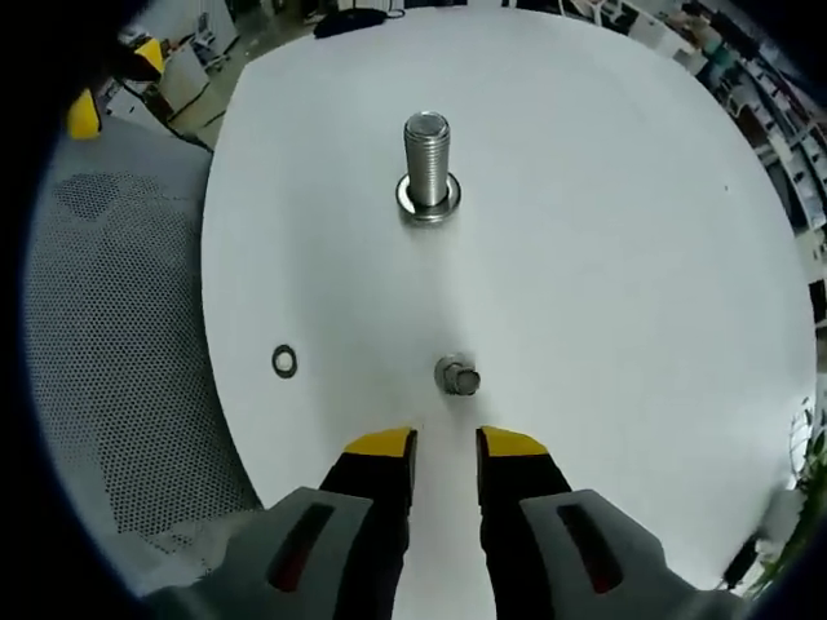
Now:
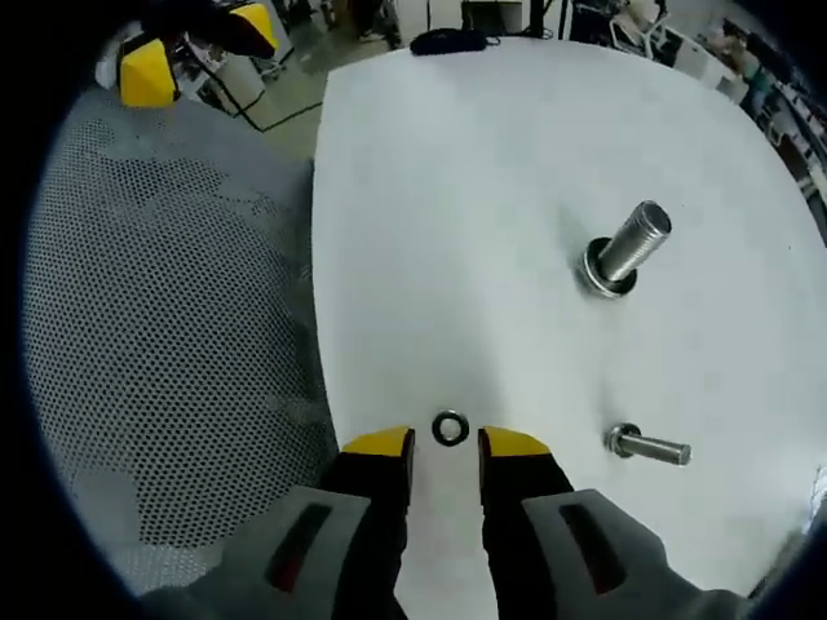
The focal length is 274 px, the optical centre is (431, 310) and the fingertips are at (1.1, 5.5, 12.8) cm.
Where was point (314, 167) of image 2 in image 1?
[214, 158]
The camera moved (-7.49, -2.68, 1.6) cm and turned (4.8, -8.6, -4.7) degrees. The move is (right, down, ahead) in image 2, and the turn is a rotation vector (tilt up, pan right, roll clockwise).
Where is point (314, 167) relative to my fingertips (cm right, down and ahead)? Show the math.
In image 1: (214, 158)
Lens distortion: too large to triangulate
Estimated depth ≈ 21.8 cm
Right of the camera ≈ -11.2 cm
Down from the camera ≈ -13.6 cm
Offset = (right, down, depth) − fingertips = (-11.2, -13.6, 21.8) − (1.1, 5.5, 12.8) = (-12.3, -19.1, 9.0) cm
Between the fingers? no
